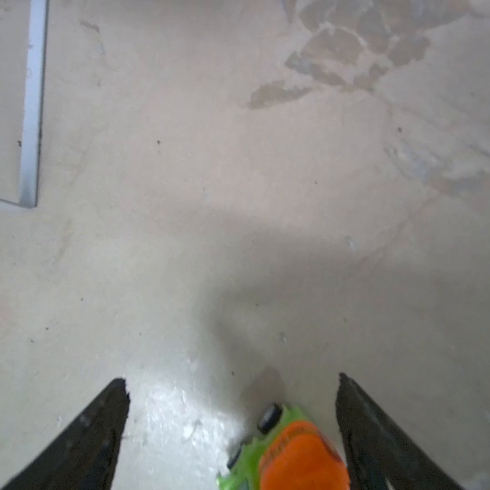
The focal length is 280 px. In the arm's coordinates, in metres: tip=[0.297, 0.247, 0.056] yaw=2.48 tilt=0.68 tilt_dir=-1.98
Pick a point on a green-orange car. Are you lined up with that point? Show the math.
Green-orange car: pixel (286, 453)
Going straight down, the gripper lands at: (246, 368)
Gap right in the image ≈ 0.018 m
Gap up in the image ≈ -0.016 m
Image right, in the arm's axes = (cos(yaw), sin(yaw)) = (cos(2.48), sin(2.48)) = (-0.789, 0.614)
Image up, in the arm's axes = (-sin(yaw), cos(yaw)) = (-0.614, -0.789)
Move = gap right · image right + gap up · image up = 0.018 · (-0.789, 0.614) + (-0.016) · (-0.614, -0.789) = (-0.004, 0.024) m
Target = tip + move = (0.297, 0.247) + (-0.004, 0.024) = (0.293, 0.271) m
Distance to move = √((-0.004)² + 0.024²) = 0.024 m
Lined up (within 0.02 m)? 0.024 ≥ 0.02, so no
